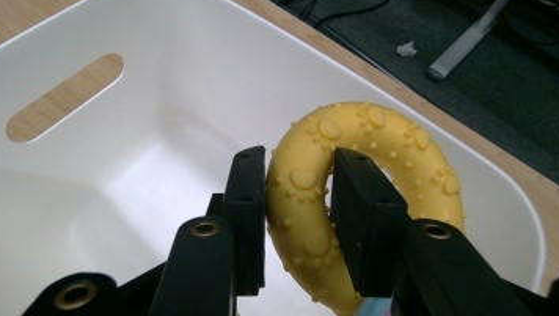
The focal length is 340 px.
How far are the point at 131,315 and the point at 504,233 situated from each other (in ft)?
0.559

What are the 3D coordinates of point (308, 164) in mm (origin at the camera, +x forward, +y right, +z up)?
(98, 8, -2)

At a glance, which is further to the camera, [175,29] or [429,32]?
[429,32]

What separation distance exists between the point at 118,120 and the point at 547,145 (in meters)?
1.451

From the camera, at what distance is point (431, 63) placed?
4.442 ft

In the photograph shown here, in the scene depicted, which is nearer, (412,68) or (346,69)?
(346,69)

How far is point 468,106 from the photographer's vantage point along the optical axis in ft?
4.187

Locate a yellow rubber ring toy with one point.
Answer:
(316, 205)

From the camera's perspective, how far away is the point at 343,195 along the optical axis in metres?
0.089

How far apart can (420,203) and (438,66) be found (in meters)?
1.369

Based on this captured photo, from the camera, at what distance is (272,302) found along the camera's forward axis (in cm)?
25.9

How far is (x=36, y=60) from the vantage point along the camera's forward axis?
18.0 cm

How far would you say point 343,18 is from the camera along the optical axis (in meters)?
1.425

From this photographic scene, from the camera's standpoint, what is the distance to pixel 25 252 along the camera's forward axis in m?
0.221

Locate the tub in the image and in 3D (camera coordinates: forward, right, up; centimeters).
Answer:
(65, 205), at (25.2, -16.2, -3.6)

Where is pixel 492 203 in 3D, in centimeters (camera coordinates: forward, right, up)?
(17.0, 10.5, -2.3)

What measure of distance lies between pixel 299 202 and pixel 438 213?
42 millimetres

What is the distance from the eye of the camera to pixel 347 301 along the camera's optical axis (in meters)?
0.092

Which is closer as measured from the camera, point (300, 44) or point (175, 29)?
point (300, 44)
